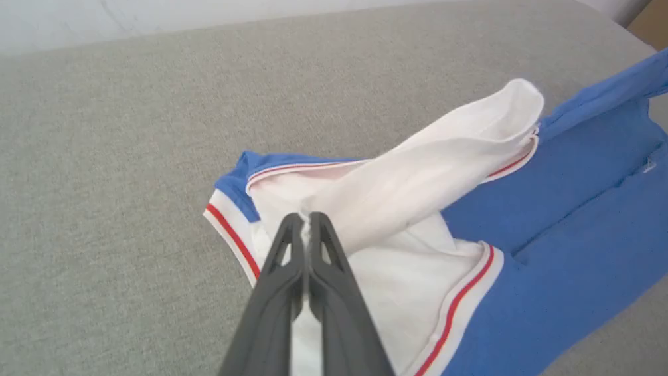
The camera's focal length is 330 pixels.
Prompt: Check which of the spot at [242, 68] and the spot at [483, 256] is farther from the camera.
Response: the spot at [242, 68]

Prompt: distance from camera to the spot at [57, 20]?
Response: about 40.3 cm

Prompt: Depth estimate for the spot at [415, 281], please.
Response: about 21.8 cm

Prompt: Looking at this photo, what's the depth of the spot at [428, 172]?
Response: about 14.5 cm

